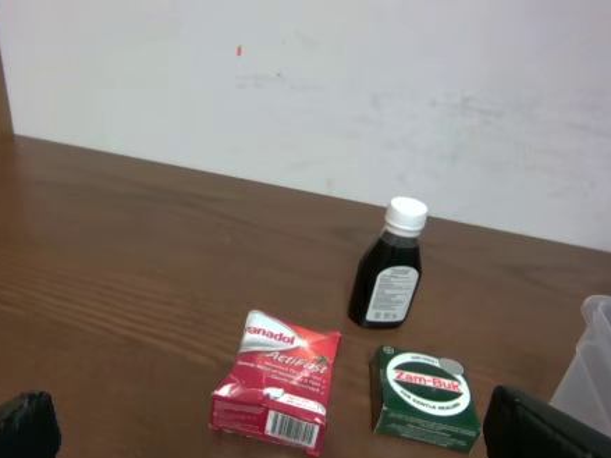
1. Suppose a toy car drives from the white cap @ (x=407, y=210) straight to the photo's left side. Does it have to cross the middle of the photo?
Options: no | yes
yes
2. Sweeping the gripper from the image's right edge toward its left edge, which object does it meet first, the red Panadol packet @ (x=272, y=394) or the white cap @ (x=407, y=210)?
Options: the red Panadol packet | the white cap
the white cap
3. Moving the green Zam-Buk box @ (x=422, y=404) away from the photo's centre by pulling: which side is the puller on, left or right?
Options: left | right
right
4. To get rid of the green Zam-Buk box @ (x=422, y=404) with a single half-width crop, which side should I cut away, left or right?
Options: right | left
right
